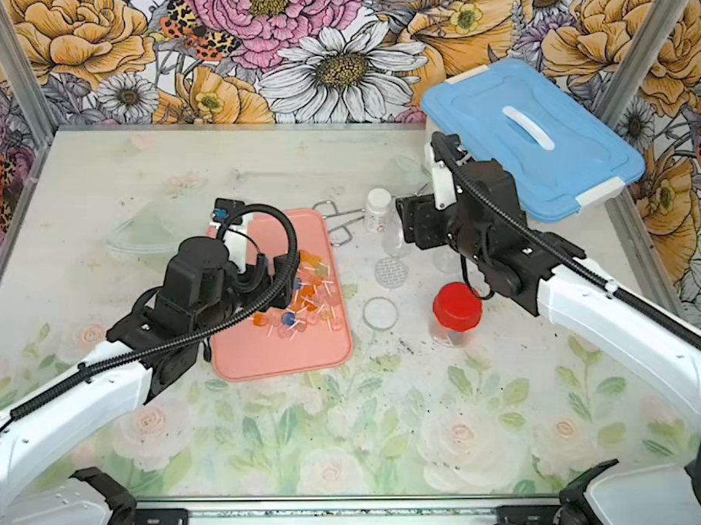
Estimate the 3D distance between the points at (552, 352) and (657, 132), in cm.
48.7
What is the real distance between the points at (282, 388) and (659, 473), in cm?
50.6
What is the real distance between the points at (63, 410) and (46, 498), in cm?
15.7
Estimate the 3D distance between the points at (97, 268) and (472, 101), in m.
0.732
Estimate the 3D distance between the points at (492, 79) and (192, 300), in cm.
72.6
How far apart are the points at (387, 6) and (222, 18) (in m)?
0.306
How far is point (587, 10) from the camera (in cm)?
107.2
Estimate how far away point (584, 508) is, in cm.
65.7
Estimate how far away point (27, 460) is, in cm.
46.3
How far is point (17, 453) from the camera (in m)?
0.454
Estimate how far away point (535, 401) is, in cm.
87.4
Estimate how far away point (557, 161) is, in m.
0.951
